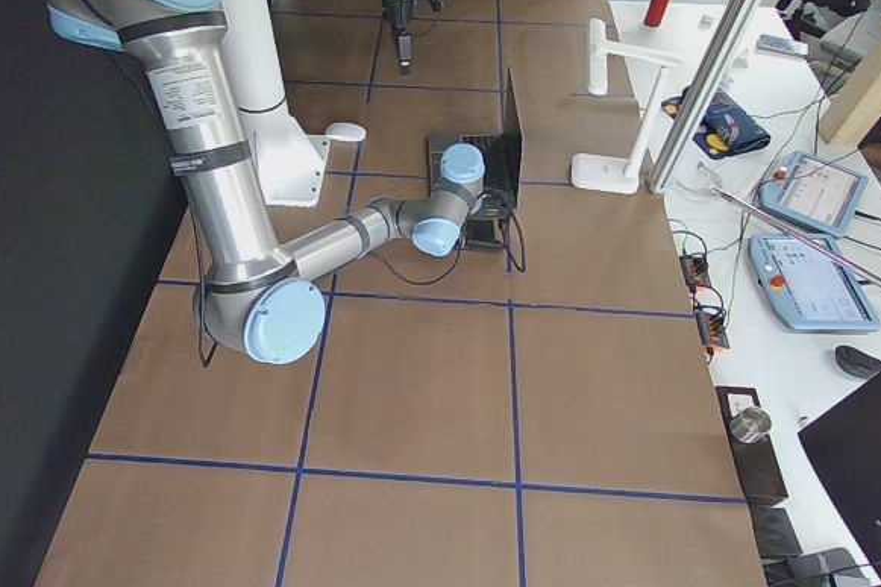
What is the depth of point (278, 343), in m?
0.711
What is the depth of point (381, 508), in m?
0.984
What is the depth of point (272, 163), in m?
1.378
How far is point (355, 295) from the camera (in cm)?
125.6
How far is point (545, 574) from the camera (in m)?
0.926
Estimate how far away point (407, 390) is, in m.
1.119
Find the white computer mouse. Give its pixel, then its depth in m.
(341, 131), 1.555 m
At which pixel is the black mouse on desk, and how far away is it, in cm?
(857, 363), 124.9 cm
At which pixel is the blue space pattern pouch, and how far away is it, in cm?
(725, 129), 172.0 cm
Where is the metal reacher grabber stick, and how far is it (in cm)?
(705, 181), 162.2 cm
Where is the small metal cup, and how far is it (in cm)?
(751, 423), 108.6 cm
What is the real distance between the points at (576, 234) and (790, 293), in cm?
52.9
